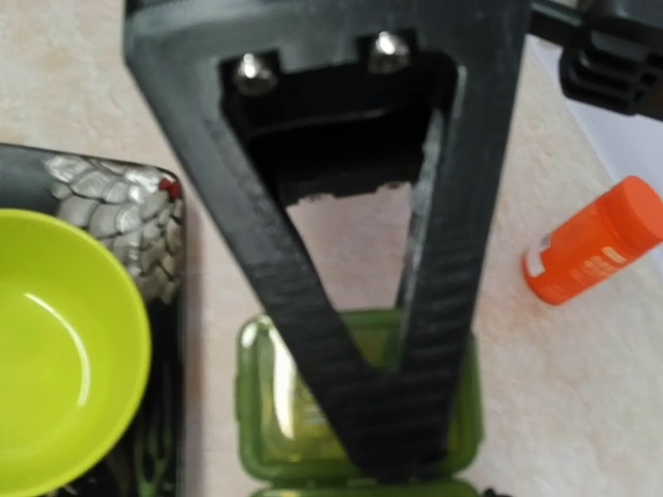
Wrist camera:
How far off is the surface at (643, 130) from whoever took this picture? Use a full sentence. Answer: The depth of the surface at (643, 130) is 535 millimeters.
Depth reading at the surface at (448, 180)? Use a full sentence. Answer: The surface at (448, 180) sits 77 millimeters from the camera.
how far is it the surface at (643, 130) to the surface at (594, 229)
Use a full sentence. Answer: The direct distance between the surface at (643, 130) and the surface at (594, 229) works out to 292 millimeters.
Is the surface at (545, 454) farther from the camera than the surface at (82, 373), or is it the other way around? Use a full sentence. Answer: Given the surface at (545, 454) and the surface at (82, 373), the farther one from the lens is the surface at (545, 454).
For the surface at (594, 229) and the surface at (192, 59), how much farther from the camera is the first? Use a full sentence. Answer: Along the optical axis, the surface at (594, 229) is offset behind the surface at (192, 59) by 261 millimeters.
At what distance from the camera does the surface at (394, 413) appear? Use a full sentence. Answer: Looking through the camera, the surface at (394, 413) is about 78 millimeters away.
